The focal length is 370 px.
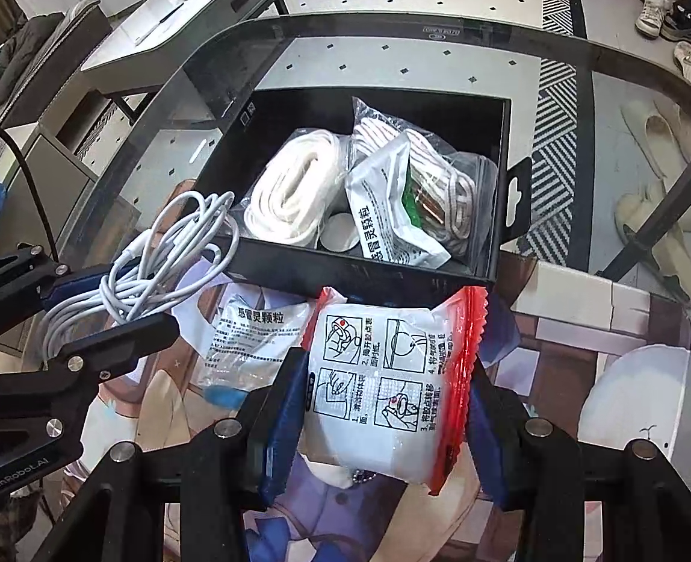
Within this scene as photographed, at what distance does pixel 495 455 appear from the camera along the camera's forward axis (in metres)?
0.07

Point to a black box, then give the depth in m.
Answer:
[399, 272], 0.160 m

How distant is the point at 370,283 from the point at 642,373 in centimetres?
18.0

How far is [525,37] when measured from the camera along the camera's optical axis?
1.017 feet

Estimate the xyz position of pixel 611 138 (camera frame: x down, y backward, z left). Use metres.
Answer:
(-0.348, -0.683, -0.646)

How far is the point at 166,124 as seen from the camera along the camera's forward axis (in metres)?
0.43

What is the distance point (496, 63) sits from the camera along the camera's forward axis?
0.85m

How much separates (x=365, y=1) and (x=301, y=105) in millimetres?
1318

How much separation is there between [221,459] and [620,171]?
92.3 cm

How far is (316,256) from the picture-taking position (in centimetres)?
17.2

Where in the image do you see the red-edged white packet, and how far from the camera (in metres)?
(395, 384), 0.099 metres

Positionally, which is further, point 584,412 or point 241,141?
point 241,141

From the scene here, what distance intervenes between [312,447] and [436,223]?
0.476ft

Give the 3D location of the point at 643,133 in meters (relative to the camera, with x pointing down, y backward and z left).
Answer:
(-0.363, -0.635, -0.727)

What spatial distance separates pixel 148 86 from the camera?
0.90 m

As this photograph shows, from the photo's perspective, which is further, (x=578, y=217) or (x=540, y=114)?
(x=540, y=114)

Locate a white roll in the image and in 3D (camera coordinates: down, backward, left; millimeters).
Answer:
[292, 187], at (-58, -226, 34)

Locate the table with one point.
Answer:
(666, 103)

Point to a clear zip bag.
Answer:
(455, 187)

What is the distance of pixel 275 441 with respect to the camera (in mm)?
81

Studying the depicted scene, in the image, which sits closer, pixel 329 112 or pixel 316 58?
pixel 329 112

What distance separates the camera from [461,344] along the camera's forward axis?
9.9cm
